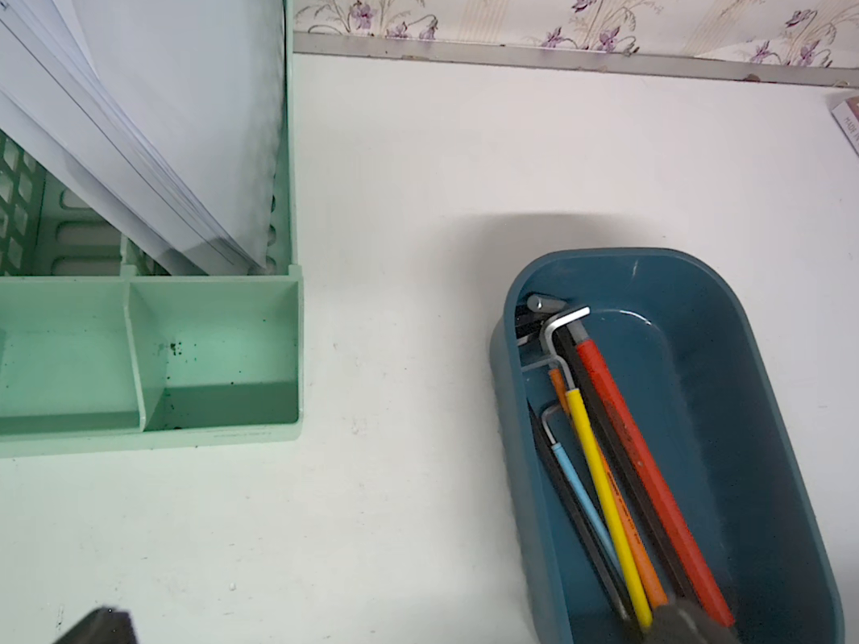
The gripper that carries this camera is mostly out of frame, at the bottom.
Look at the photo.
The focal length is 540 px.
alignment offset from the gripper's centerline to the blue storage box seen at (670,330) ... Right: 202 mm, down: 96 mm
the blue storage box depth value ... 396 mm
